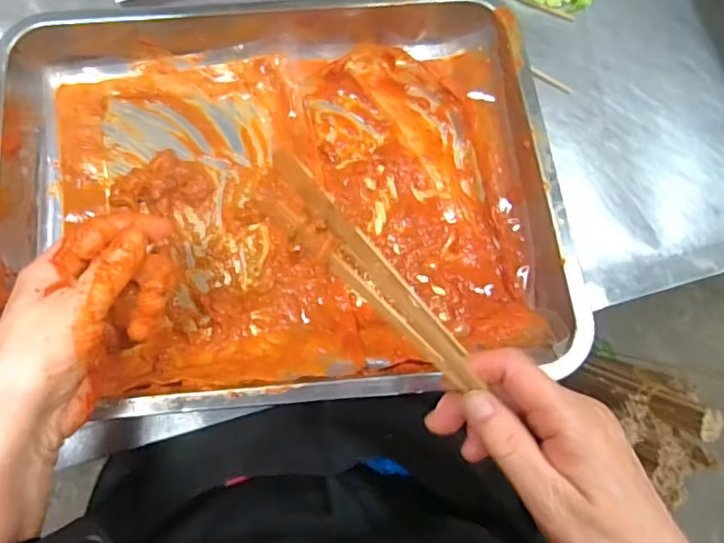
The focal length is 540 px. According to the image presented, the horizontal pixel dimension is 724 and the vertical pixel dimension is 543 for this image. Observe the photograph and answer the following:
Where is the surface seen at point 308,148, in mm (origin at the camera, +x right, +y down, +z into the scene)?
(-44, -96, 413)

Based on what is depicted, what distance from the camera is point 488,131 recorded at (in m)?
0.428

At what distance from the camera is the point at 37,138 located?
370 mm

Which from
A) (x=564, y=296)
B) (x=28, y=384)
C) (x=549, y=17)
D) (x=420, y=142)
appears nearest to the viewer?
(x=28, y=384)

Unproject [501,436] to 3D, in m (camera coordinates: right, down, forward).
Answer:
(0.062, 0.075, 0.278)

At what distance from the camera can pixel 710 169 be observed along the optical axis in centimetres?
47.4

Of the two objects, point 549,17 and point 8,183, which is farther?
point 549,17

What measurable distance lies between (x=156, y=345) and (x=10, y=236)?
0.125m

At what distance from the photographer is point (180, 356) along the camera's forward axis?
367 mm

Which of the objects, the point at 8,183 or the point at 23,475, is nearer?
the point at 23,475

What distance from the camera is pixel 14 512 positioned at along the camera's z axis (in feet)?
0.785

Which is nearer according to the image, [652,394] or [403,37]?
[403,37]

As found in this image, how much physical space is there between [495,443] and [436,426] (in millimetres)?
38

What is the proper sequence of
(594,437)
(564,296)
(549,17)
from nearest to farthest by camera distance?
(594,437), (564,296), (549,17)

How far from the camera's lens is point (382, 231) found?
41.3 cm

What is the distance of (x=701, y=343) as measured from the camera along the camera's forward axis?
3.897 feet

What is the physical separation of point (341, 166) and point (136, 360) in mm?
208

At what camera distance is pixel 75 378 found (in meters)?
0.249

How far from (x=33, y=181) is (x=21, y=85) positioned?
75 millimetres

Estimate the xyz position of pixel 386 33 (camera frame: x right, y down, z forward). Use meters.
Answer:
(0.018, -0.204, 0.455)

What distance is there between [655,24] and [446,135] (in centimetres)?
22.5

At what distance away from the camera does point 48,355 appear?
23.7 cm

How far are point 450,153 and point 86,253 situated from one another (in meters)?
0.281
